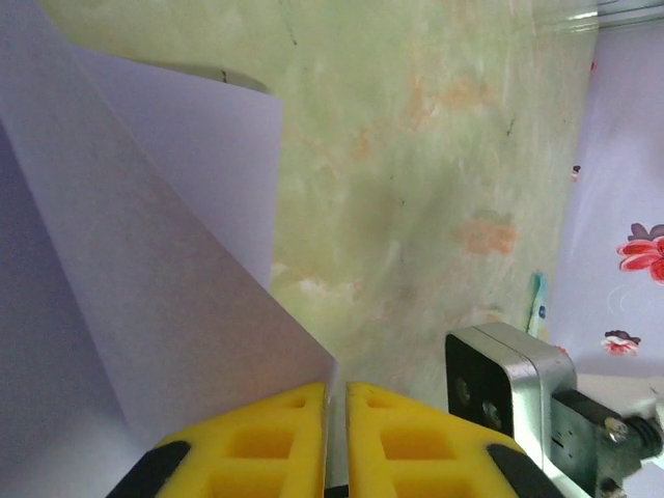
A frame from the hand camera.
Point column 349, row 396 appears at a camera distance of 8 cm.
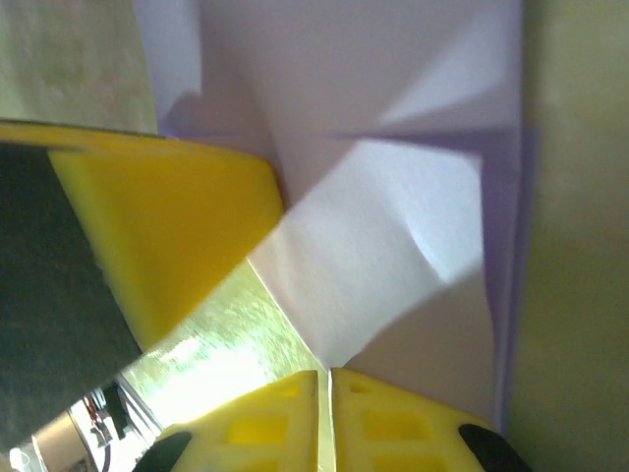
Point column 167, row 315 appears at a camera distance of 6 cm.
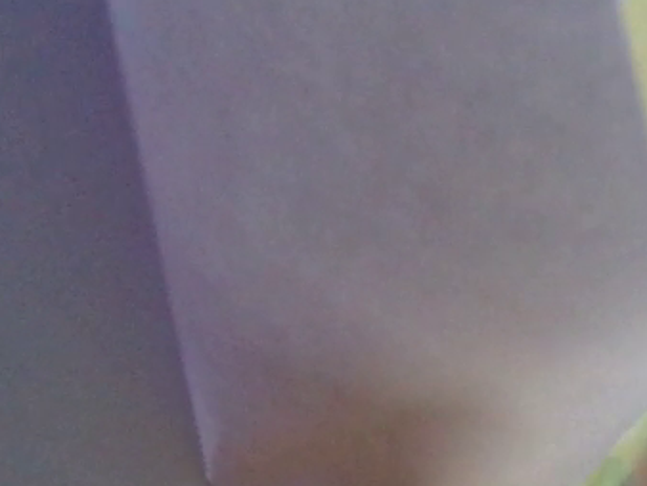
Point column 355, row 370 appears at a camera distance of 8 cm.
